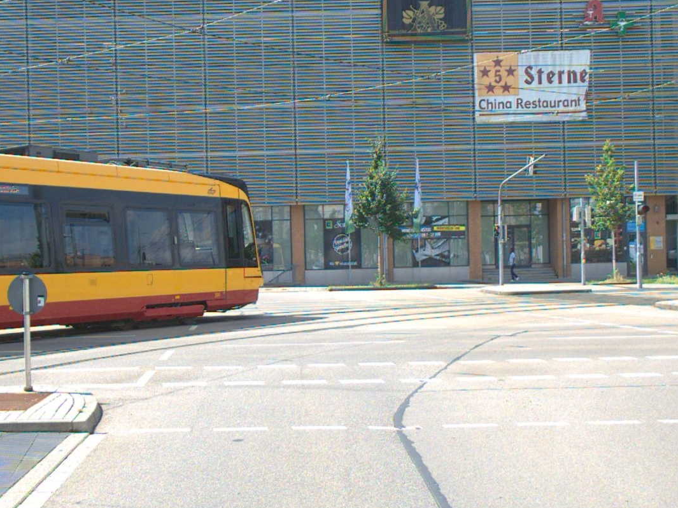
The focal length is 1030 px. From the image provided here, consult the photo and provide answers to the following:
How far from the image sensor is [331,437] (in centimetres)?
857

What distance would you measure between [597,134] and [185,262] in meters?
44.6

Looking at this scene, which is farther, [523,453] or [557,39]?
[557,39]

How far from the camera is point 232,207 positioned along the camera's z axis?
24.1m

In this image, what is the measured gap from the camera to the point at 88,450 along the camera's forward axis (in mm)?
8060

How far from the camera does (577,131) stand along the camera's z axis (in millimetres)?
62423

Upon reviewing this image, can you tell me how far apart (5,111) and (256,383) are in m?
54.2

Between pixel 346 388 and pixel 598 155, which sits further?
pixel 598 155

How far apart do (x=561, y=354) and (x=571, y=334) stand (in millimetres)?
3280

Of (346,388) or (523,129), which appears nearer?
(346,388)

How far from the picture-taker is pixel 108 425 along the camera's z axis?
914cm

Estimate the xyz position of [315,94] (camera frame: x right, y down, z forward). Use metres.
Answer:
(-1.43, -9.16, 61.88)

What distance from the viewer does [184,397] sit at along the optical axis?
10.9m

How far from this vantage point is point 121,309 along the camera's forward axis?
68.3 feet

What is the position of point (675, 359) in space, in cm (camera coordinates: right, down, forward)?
(463, 139, 1436)

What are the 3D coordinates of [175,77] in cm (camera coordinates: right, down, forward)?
(-990, -1015, 6173)

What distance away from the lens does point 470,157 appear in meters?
62.1

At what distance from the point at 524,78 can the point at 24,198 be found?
156ft

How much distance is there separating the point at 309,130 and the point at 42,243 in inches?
1614

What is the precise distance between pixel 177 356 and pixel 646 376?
21.7 feet

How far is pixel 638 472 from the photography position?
732cm

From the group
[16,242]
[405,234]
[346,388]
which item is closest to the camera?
[346,388]

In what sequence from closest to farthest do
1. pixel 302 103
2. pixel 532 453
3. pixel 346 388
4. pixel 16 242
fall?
pixel 532 453
pixel 346 388
pixel 16 242
pixel 302 103
